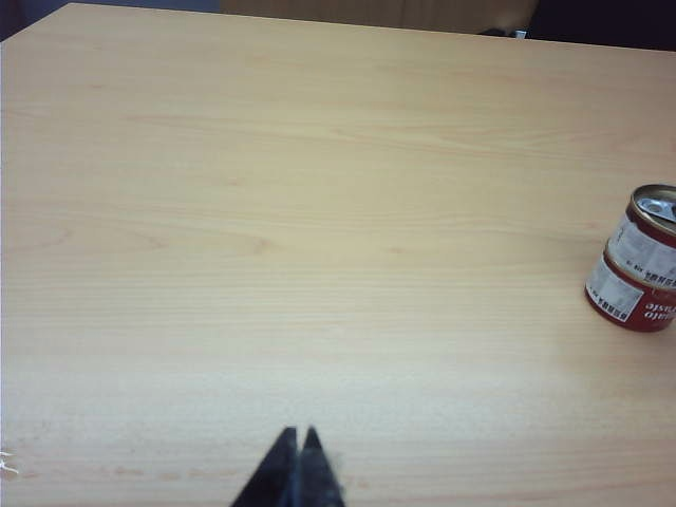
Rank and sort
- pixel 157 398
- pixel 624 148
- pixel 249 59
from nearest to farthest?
1. pixel 157 398
2. pixel 624 148
3. pixel 249 59

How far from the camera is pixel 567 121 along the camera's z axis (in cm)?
56.8

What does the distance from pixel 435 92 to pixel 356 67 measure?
0.123 meters

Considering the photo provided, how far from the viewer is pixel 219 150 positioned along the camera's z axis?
437 mm

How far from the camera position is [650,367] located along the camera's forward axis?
27.6cm

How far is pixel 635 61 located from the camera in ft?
2.684

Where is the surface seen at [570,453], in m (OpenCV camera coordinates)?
(0.106, 0.094, 0.229)

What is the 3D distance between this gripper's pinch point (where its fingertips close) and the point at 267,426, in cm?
14.1

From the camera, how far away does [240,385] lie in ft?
0.797

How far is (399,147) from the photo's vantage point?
47.6cm

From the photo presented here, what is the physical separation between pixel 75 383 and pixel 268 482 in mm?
197

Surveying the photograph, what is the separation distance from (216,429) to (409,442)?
9.0cm

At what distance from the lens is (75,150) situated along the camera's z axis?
1.360 ft

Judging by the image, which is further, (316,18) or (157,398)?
(316,18)

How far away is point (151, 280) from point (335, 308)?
115 mm

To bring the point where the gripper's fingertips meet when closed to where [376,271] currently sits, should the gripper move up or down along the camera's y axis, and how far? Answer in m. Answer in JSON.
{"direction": "up", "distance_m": 0.026}

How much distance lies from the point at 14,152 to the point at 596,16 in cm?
147.1

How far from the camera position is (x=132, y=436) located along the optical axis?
0.712 ft

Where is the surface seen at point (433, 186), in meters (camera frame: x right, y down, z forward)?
(0.076, -0.060, 0.420)

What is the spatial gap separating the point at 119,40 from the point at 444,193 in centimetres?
52.3

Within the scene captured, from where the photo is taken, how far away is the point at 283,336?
0.887 ft

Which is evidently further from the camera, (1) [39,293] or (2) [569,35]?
(2) [569,35]

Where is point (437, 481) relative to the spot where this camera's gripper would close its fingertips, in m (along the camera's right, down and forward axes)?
(0.049, 0.062, 0.118)

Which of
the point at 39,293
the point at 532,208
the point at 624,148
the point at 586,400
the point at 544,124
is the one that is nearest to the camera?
the point at 586,400

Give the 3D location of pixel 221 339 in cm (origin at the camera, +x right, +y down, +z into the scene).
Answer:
(-6.9, 4.7, 26.5)

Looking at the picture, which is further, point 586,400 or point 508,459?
point 586,400

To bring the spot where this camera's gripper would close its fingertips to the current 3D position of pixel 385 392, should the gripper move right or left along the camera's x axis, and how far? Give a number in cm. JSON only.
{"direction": "right", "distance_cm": 2.9}
